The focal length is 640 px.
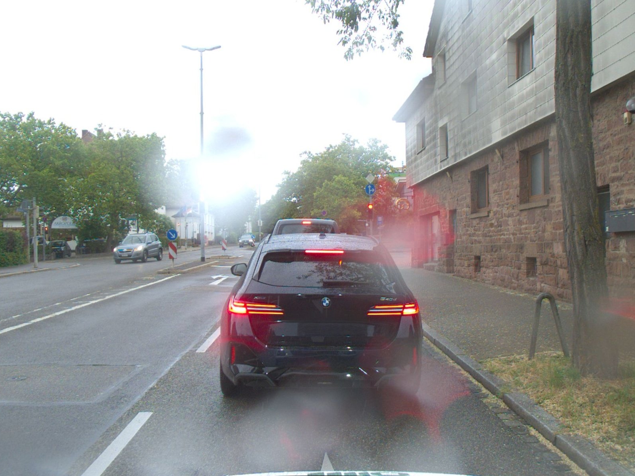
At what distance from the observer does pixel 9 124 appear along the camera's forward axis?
184ft

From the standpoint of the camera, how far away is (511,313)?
37.4ft

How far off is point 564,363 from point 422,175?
1838cm

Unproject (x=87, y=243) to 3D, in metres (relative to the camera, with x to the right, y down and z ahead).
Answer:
(-20.40, 0.49, 57.10)

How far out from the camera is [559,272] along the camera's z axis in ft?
42.2

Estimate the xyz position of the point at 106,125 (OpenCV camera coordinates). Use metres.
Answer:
(-18.56, -9.38, 56.44)

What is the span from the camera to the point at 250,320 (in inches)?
208

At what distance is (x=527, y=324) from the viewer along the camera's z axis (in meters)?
9.90

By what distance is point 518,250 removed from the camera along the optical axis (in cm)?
1504

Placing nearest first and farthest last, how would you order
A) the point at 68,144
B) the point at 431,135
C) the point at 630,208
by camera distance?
the point at 630,208
the point at 431,135
the point at 68,144

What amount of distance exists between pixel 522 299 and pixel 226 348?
9.38 meters

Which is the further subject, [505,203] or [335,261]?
[505,203]

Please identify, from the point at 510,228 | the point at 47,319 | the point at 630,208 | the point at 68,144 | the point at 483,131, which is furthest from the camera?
the point at 68,144

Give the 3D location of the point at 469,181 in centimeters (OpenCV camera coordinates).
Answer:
(460, -163, 1933)

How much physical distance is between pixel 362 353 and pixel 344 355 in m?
0.14

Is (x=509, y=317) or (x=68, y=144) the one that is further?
(x=68, y=144)

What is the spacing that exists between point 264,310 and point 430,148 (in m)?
18.4

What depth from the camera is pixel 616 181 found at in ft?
35.4

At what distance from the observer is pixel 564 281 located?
1263 cm

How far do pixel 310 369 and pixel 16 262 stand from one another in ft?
106

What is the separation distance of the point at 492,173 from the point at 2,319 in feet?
40.0

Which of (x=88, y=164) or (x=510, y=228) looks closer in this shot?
(x=510, y=228)

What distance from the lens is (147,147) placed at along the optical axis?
192 feet
